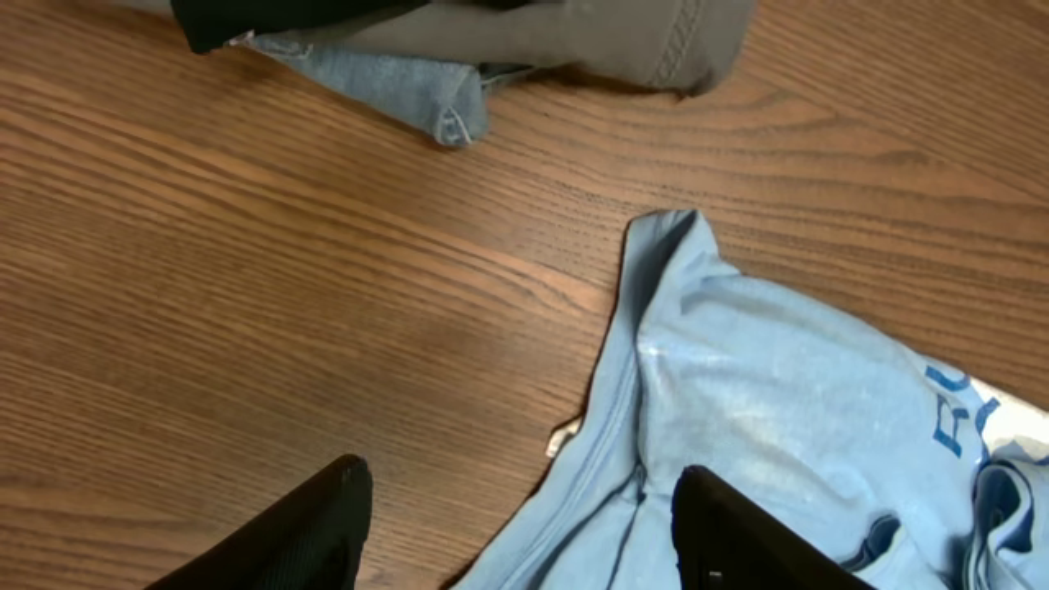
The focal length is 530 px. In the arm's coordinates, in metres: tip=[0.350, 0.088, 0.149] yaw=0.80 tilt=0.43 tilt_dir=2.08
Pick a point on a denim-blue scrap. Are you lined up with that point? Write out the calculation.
Denim-blue scrap: pixel (394, 82)
Spot straight below the gripper: (482, 351)
Offset right in the picture ≈ -0.036 m
Offset up in the picture ≈ 0.110 m
Picture right, in the arm's axes = (cos(yaw), sin(yaw)) = (cos(0.80), sin(0.80)) = (0.697, 0.717)
Picture up, in the arm's axes = (-sin(yaw), cos(yaw)) = (-0.717, 0.697)
Move = offset right × picture right + offset up × picture up = -0.036 × (0.697, 0.717) + 0.110 × (-0.717, 0.697) = (-0.104, 0.051) m
Goal = tip + move = (0.350, 0.088) + (-0.104, 0.051) = (0.246, 0.139) m
Distance to move = √((-0.104)² + 0.051²) = 0.116 m
Lined up (within 0.02 m)? 0.116 ≥ 0.02, so no
